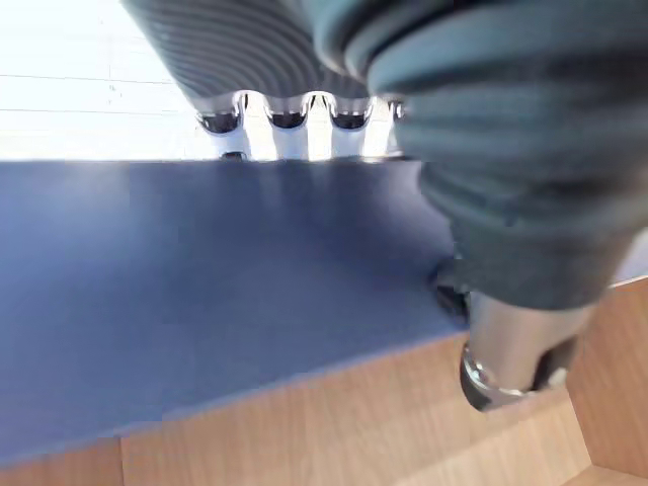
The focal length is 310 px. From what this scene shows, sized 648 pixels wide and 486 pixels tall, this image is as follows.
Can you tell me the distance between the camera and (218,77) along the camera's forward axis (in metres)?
0.070

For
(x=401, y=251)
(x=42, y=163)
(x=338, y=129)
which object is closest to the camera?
(x=42, y=163)

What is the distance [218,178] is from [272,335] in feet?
0.168

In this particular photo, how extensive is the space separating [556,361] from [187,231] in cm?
8.9

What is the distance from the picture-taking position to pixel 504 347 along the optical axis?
61mm

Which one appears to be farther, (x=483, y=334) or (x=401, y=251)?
(x=401, y=251)

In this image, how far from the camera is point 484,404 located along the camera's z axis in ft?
0.258

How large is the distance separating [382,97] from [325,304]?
5.2 cm

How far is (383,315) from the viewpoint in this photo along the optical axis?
0.084 metres

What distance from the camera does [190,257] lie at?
0.079 meters

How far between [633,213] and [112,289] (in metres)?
0.094

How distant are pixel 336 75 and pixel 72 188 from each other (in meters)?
0.076

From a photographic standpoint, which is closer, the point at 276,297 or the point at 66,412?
the point at 66,412

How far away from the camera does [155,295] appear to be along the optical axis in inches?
2.49

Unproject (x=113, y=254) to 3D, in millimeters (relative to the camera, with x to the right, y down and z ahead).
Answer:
(-50, 1, 70)

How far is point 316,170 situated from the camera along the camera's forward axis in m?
0.117

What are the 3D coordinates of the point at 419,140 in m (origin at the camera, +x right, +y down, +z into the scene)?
(0.018, -0.023, 0.063)

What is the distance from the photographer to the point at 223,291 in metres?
0.072

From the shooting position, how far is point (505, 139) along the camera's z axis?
0.141 ft

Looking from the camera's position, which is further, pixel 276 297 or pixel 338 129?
pixel 338 129

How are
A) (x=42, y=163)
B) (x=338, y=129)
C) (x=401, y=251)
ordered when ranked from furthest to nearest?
(x=338, y=129) > (x=401, y=251) > (x=42, y=163)

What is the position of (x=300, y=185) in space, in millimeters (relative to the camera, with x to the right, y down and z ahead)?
(-11, -23, 109)
